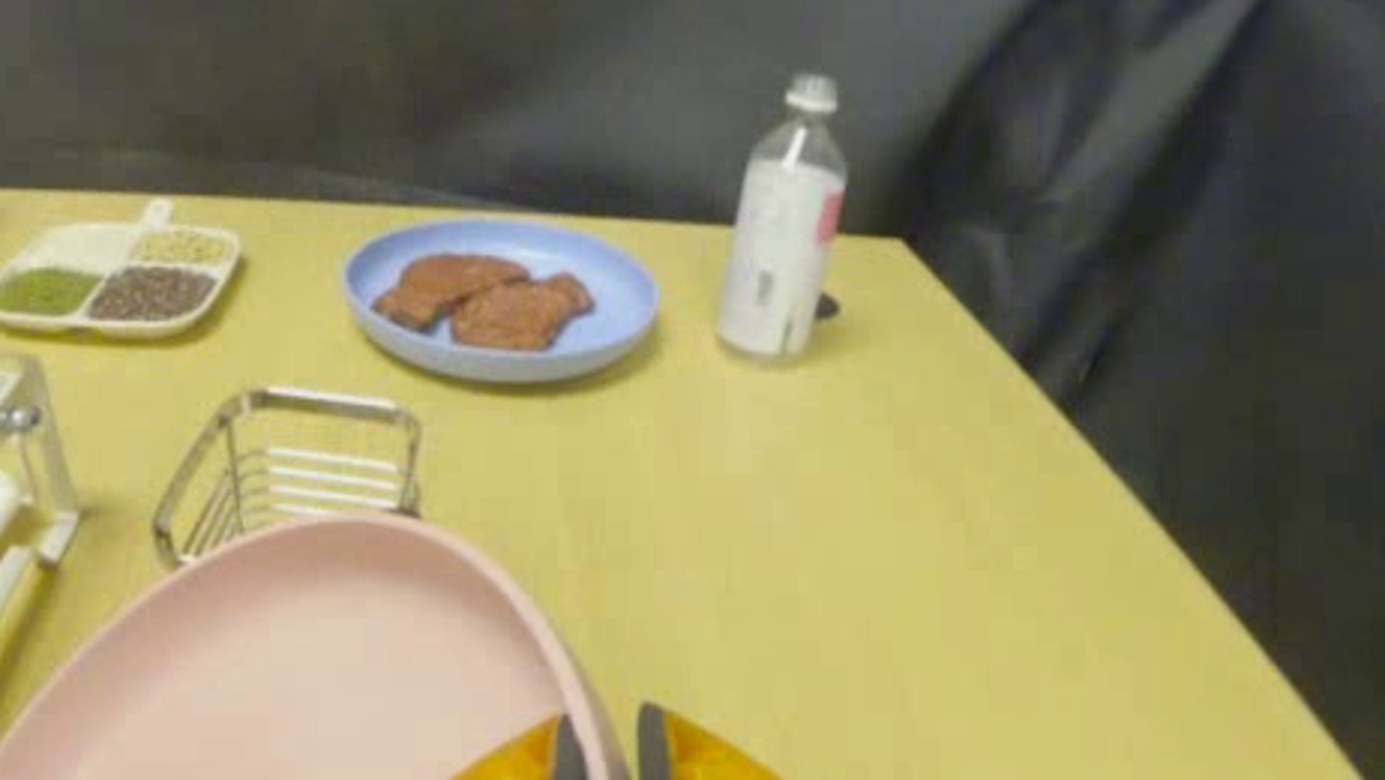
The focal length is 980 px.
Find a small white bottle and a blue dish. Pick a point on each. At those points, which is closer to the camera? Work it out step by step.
Small white bottle: pixel (798, 166), depth: about 57.3 cm
Blue dish: pixel (559, 250), depth: about 69.1 cm
Comparison: 57.3 < 69.1
Closer: small white bottle
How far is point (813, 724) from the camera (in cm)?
37.2
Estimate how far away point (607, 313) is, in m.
0.64
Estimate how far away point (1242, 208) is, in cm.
84.4
